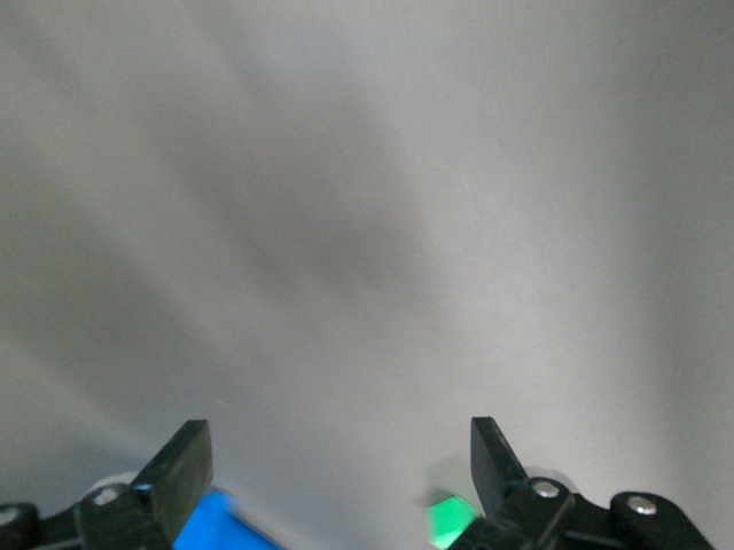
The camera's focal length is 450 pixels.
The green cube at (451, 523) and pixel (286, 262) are 320 millimetres apart.
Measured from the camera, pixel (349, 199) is 279 millimetres away.
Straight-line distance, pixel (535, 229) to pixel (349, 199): 126 millimetres.
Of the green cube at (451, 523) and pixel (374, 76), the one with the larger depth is the green cube at (451, 523).
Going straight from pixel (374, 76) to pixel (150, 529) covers 228 millimetres.
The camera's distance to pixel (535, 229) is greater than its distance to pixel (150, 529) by 209 millimetres.
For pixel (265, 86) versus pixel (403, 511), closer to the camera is pixel (265, 86).
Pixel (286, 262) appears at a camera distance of 299 millimetres.
